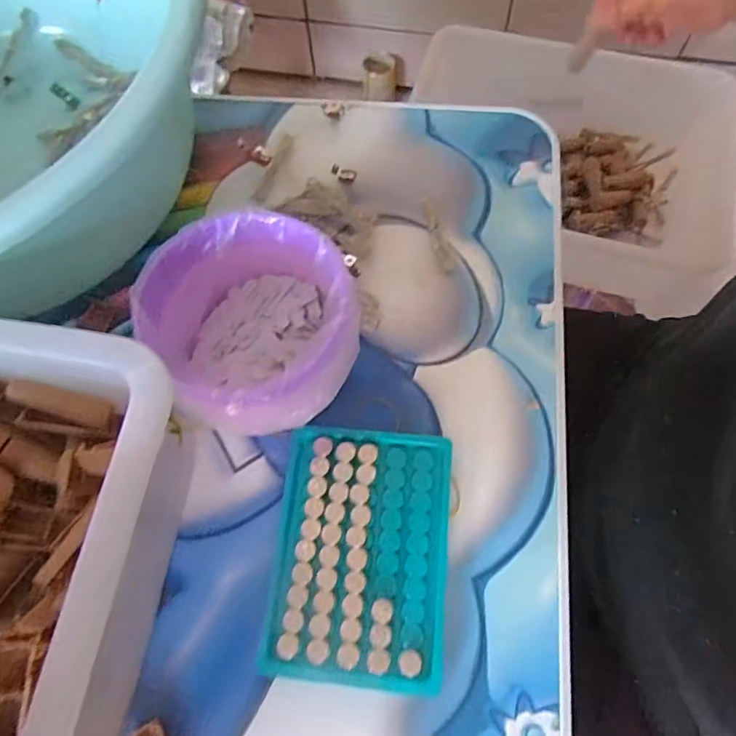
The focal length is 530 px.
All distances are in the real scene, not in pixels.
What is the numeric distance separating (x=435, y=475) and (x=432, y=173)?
0.229 metres

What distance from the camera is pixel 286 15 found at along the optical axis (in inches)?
40.33

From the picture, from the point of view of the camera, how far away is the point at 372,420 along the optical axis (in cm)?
32.6

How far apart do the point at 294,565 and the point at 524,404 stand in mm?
167

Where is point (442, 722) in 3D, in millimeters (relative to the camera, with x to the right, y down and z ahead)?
(38, 179, 266)

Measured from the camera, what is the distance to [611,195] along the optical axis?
25.90 inches

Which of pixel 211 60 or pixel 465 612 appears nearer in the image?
pixel 465 612

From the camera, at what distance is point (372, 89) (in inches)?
42.43

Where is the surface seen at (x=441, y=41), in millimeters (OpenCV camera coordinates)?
(95, -422, 682)

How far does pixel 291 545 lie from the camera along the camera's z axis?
0.958 ft

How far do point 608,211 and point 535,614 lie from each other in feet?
1.757

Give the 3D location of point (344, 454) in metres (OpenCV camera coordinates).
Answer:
(-0.014, 0.050, 0.307)

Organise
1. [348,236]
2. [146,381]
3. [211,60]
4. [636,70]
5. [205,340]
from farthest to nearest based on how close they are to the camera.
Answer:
[211,60] → [636,70] → [348,236] → [205,340] → [146,381]

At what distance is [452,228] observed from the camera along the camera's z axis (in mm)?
376

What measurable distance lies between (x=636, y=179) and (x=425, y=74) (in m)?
0.311

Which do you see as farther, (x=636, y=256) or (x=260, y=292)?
(x=636, y=256)

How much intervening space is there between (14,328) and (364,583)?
210 millimetres

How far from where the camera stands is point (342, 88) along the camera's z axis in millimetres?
1174

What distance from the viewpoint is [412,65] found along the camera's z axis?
1081 mm

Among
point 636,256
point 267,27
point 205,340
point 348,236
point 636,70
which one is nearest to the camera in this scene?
point 205,340

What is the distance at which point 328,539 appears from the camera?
290mm

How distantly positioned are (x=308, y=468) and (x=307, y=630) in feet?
0.277

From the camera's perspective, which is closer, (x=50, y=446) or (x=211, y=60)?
(x=50, y=446)
